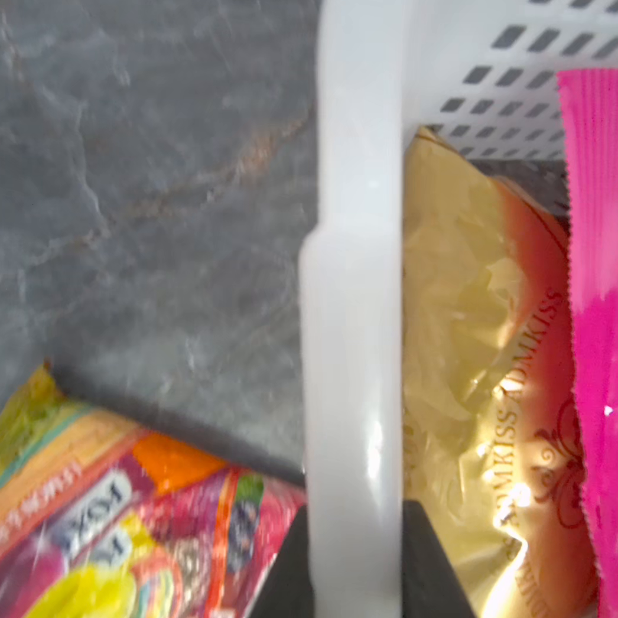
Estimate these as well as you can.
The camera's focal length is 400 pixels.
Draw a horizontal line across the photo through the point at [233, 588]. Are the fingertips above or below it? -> The fingertips appear above the point at [233, 588] in the photo.
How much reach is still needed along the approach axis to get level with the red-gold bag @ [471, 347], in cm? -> About 3.4 cm, forward only.
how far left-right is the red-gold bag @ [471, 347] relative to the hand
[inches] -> Roughly 1.4 in right.
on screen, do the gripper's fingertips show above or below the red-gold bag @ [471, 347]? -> In the image, the gripper's fingertips are below the red-gold bag @ [471, 347].
